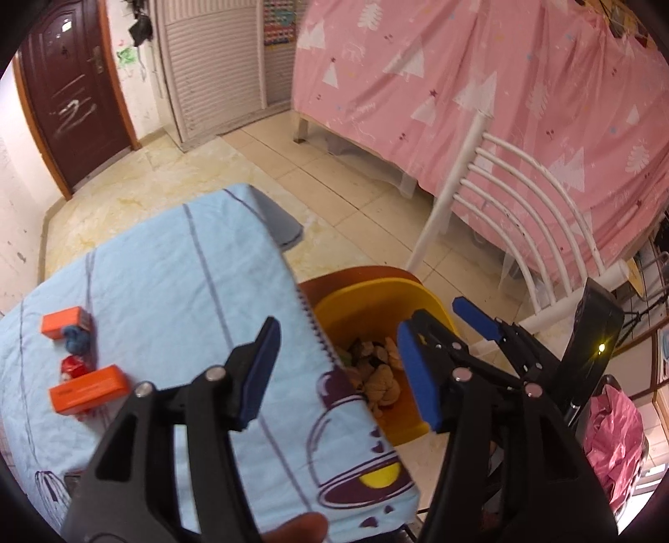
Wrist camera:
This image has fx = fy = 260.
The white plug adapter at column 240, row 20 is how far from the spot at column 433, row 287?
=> No white plug adapter in this image
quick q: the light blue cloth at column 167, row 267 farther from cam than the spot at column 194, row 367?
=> Yes
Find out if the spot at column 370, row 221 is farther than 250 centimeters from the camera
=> No
